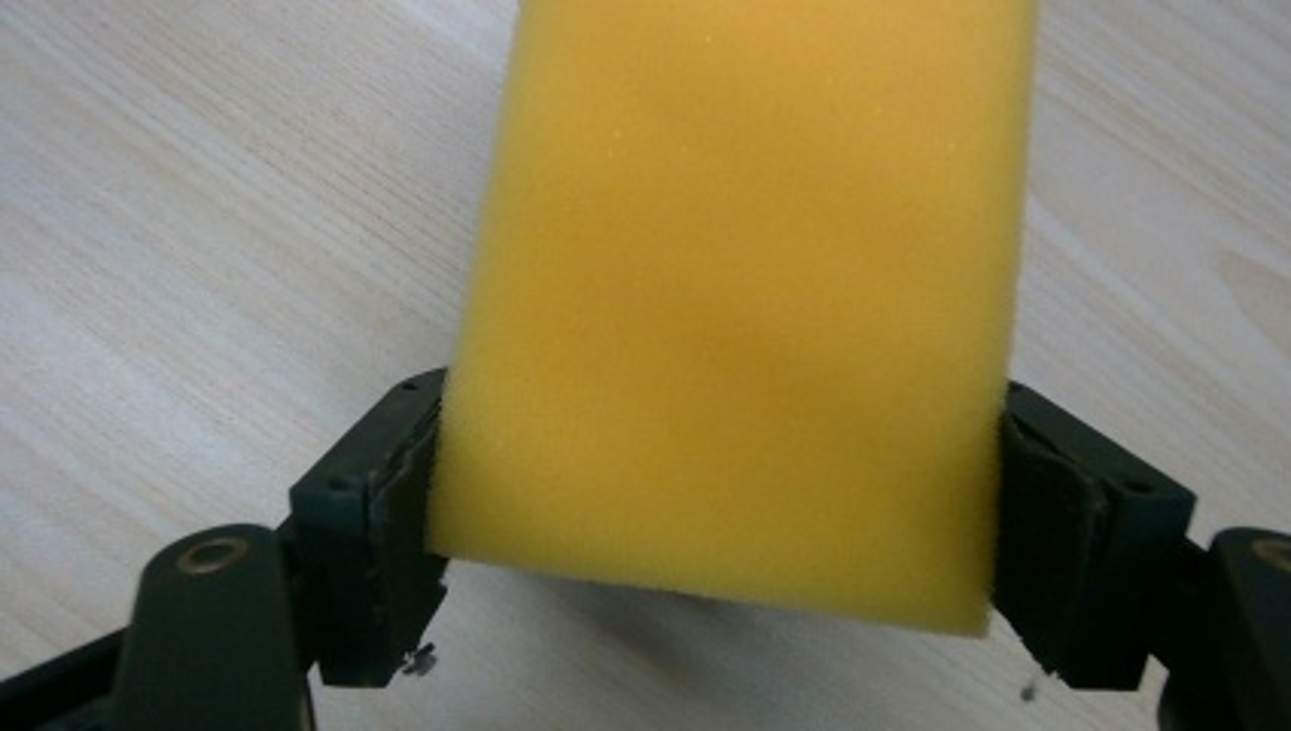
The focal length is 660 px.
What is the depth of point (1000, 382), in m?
0.082
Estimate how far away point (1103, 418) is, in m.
0.147
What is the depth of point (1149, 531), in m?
0.065
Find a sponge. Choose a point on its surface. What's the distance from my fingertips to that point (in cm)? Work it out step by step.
Where the fingertips would meet: pixel (696, 403), depth ≈ 11.2 cm
Sponge: pixel (723, 397), depth ≈ 7.9 cm
Forward = object depth − fingertip depth = 7.9 − 11.2 = -3.3 cm
Right of the fingertips ≈ 0.1 cm
Down from the fingertips ≈ -0.3 cm
Distance = √(forward² + right² + down²) = √((-3.3)² + 0.1² + (-0.3)²) = 3.3 cm
